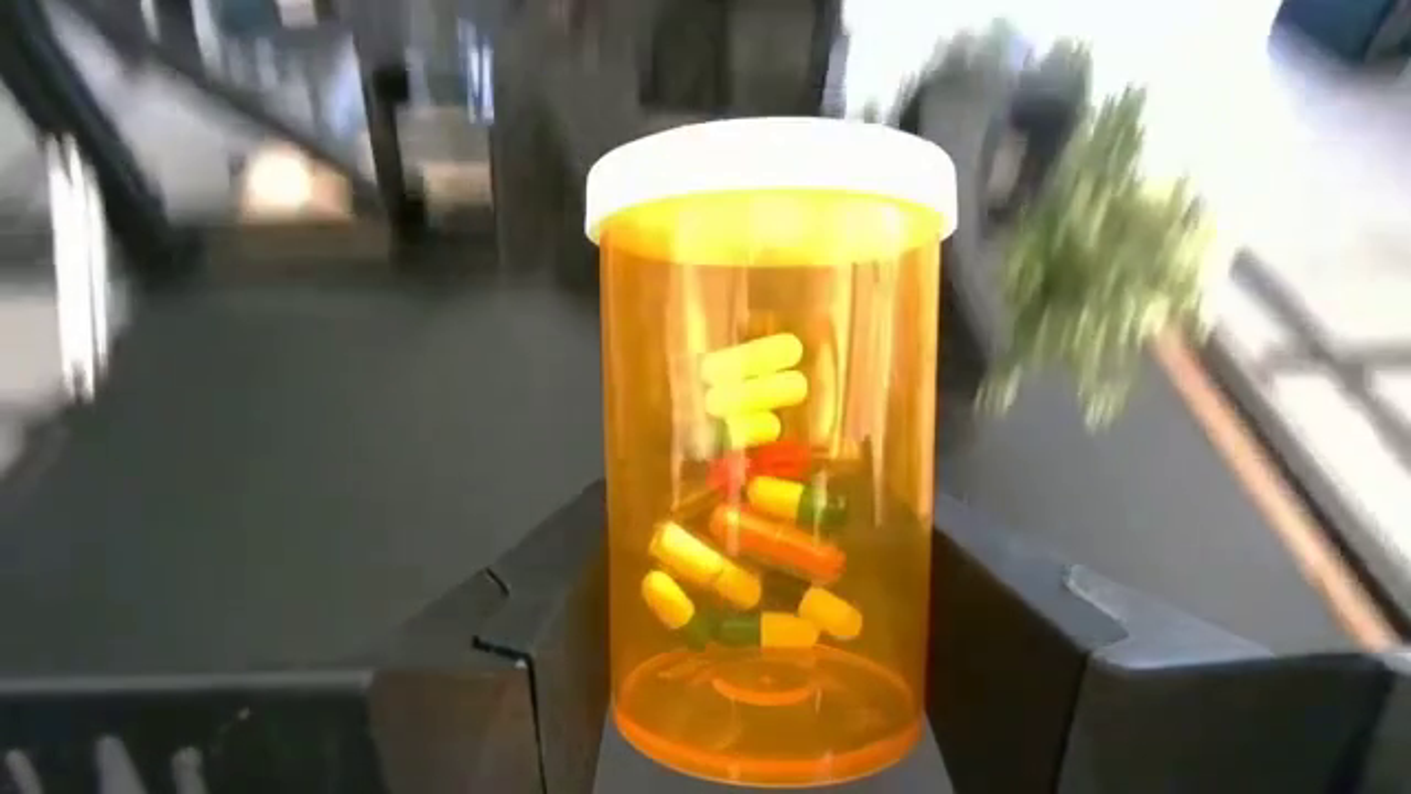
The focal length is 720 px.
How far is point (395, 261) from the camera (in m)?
0.55
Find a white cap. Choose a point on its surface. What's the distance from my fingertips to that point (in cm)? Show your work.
Where the fingertips would meet: pixel (772, 519), depth ≈ 10.9 cm
White cap: pixel (781, 153), depth ≈ 7.5 cm
Forward = object depth − fingertip depth = 7.5 − 10.9 = -3.4 cm
Right of the fingertips ≈ -0.2 cm
Down from the fingertips ≈ -4.4 cm
Total distance = √(forward² + right² + down²) = √((-3.4)² + (-0.2)² + (-4.4)²) = 5.6 cm
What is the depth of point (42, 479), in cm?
42.1
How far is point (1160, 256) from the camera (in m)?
0.29
